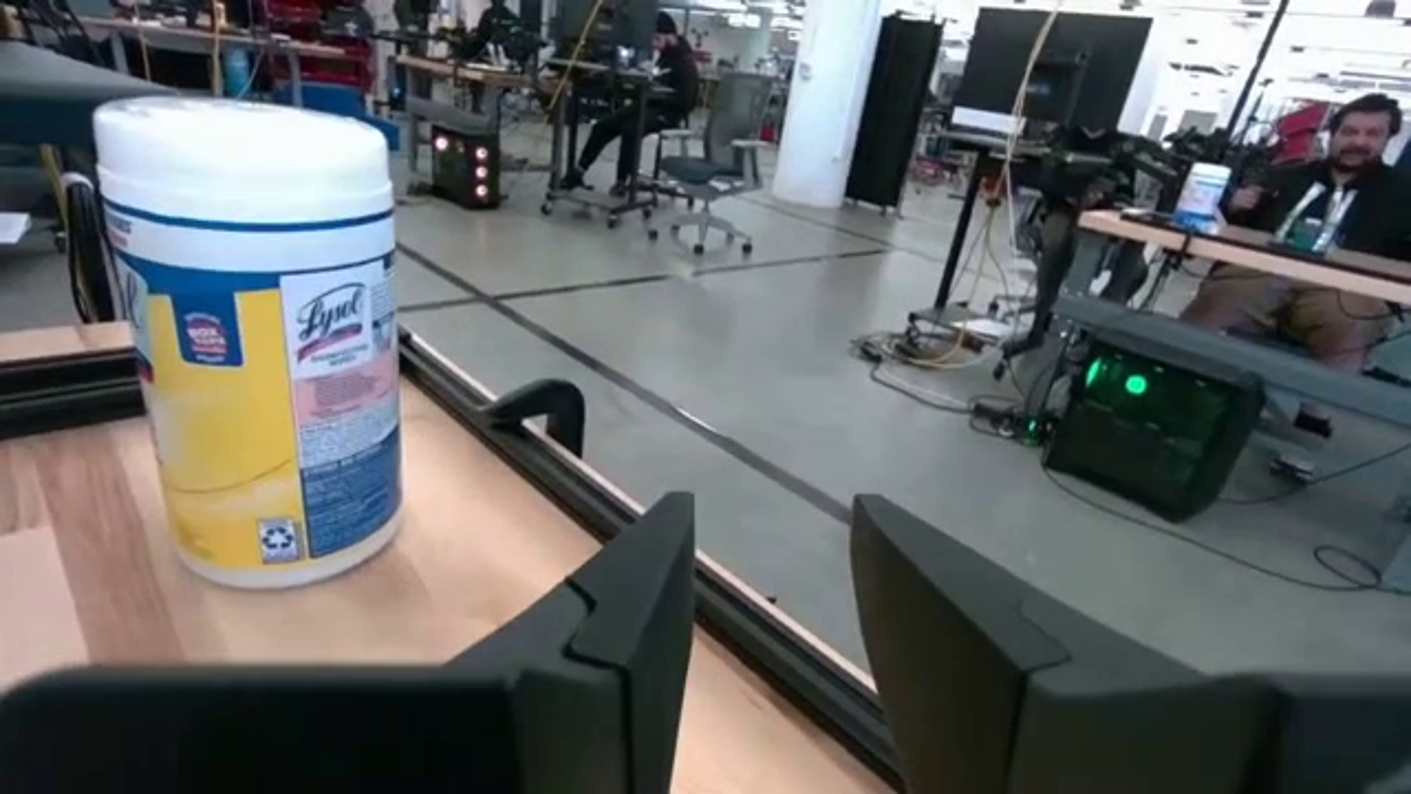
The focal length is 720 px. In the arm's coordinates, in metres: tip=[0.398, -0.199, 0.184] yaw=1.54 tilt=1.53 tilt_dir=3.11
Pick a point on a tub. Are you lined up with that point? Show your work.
Tub: at (252, 342)
Going straight down, the gripper lands: below the picture
Gap right in the picture ≈ -0.189 m
Gap up in the picture ≈ 0.180 m
Picture right, in the arm's axes = (cos(yaw), sin(yaw)) = (cos(1.54), sin(1.54)) = (0.031, 1.000)
Picture up, in the arm's axes = (-sin(yaw), cos(yaw)) = (-1.000, 0.031)
Move = gap right × picture right + gap up × picture up = -0.189 × (0.031, 1.000) + 0.180 × (-1.000, 0.031) = (-0.186, -0.183) m
New position = tip + move = (0.398, -0.199) + (-0.186, -0.183) = (0.212, -0.382) m
Distance to move = √((-0.186)² + (-0.183)²) = 0.261 m
Lined up (within 0.02 m)? 0.261 ≥ 0.02, so no
